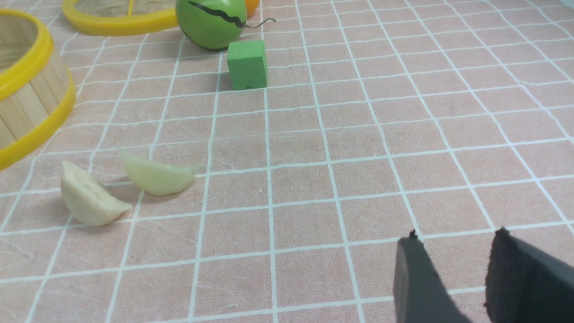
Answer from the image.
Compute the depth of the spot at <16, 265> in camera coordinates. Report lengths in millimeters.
Depth: 270 millimeters.
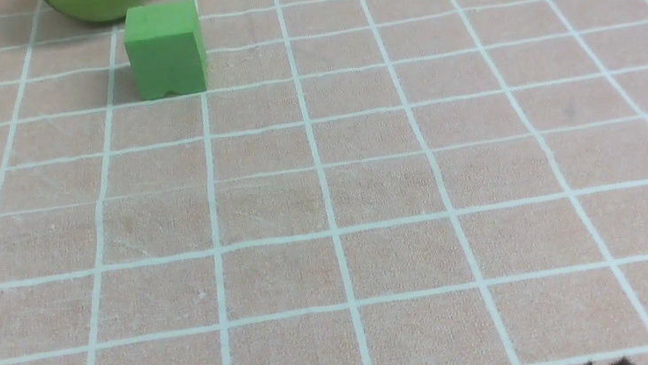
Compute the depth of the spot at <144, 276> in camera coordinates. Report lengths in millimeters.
Depth: 312 millimeters.
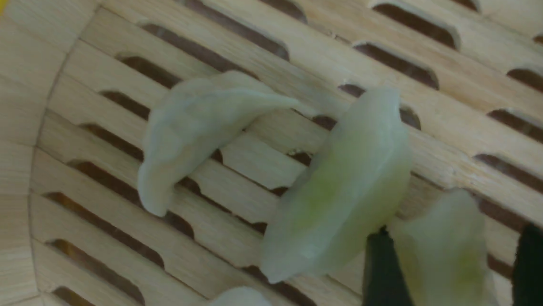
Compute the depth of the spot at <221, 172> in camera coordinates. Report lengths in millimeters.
Depth: 143 millimeters.
